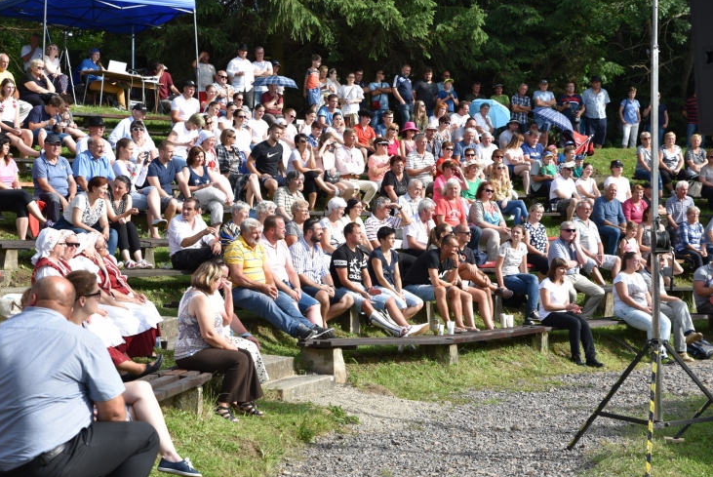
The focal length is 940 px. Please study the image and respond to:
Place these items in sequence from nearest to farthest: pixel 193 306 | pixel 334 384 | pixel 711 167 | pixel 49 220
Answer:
pixel 193 306
pixel 334 384
pixel 49 220
pixel 711 167

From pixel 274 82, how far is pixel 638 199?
21.4ft

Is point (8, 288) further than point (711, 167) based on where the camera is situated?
No

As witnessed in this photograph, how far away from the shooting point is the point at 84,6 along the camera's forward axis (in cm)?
1700

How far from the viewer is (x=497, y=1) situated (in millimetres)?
22874

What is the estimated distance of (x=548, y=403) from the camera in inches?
332

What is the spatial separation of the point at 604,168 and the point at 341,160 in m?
6.57

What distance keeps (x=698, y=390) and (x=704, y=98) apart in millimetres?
4044

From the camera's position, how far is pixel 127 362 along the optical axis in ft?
19.0

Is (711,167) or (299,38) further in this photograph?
(299,38)

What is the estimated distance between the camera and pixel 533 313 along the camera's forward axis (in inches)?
432

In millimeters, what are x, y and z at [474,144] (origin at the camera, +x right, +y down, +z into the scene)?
(1975, -1568, 15770)

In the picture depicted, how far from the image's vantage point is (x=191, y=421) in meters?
6.16

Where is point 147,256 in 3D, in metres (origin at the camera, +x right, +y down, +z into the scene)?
(-2.32, 0.20, 10.42)

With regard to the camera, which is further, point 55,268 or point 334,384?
point 334,384

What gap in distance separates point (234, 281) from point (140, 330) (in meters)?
1.68

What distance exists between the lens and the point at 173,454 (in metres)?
4.92

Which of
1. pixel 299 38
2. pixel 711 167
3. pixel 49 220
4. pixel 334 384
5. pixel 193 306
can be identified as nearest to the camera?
pixel 193 306

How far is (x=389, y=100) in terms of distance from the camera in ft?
70.0

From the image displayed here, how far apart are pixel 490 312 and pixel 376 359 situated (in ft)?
6.30

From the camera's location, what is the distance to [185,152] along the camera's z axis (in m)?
13.0

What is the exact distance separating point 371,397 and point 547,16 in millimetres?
16164

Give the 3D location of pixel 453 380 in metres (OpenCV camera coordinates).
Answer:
(0.94, 1.39, 9.18)
